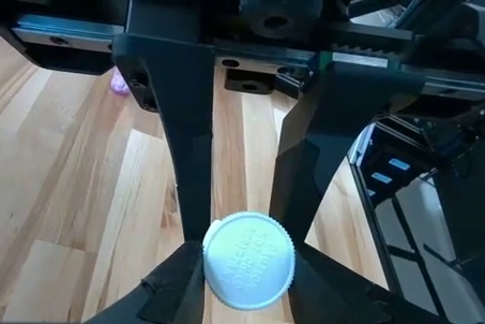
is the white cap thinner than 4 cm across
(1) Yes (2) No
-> (1) Yes
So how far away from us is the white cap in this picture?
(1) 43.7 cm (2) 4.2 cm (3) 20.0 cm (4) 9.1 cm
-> (4) 9.1 cm
